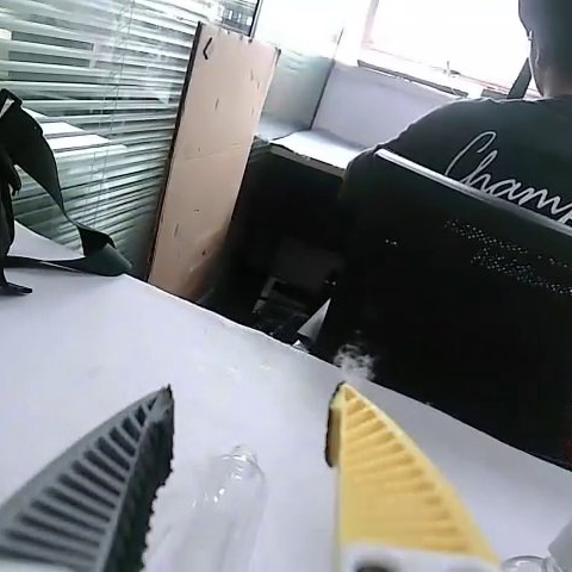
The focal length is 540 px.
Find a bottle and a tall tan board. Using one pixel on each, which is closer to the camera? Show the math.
Bottle: at (211, 539), depth ≈ 30.7 cm
Tall tan board: at (230, 72), depth ≈ 109.4 cm
Compare the depths: 30.7 < 109.4
Closer to the camera: bottle
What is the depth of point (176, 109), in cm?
99.4
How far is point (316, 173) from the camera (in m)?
1.756
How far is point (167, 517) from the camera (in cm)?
31.5
